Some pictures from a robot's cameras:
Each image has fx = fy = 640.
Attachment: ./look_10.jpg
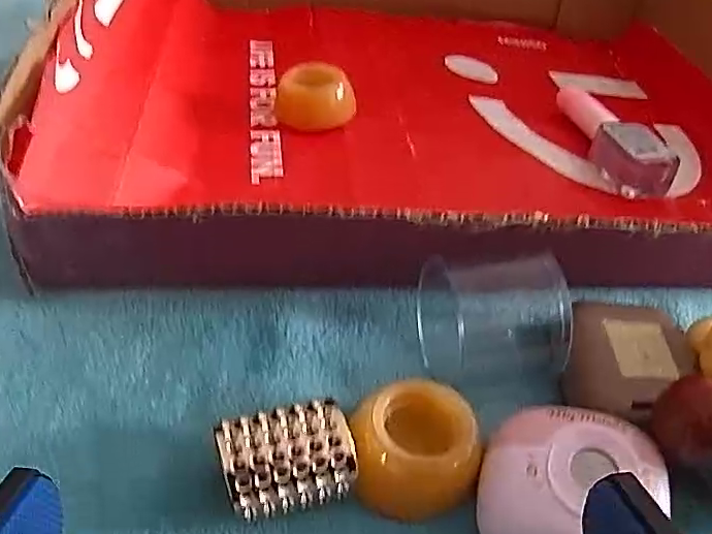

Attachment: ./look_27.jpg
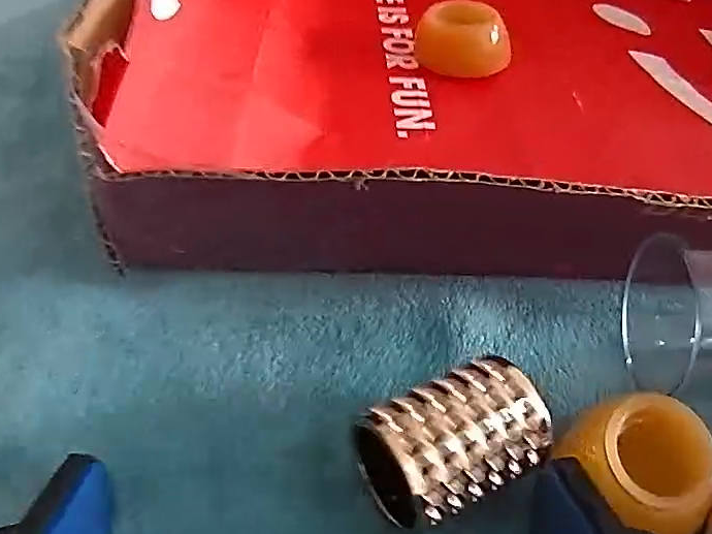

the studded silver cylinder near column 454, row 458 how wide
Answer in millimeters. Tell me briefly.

Around 24 mm across.

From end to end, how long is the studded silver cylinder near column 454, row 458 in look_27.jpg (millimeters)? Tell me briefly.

Around 37 mm, longest side.

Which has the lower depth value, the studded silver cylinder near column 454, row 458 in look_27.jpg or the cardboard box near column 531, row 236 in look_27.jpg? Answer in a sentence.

It's the studded silver cylinder.

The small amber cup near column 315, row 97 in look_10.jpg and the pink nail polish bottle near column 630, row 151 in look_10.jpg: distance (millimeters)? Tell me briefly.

About 141 mm apart.

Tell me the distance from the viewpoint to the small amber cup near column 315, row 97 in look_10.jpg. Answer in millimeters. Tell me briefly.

265 mm from the camera.

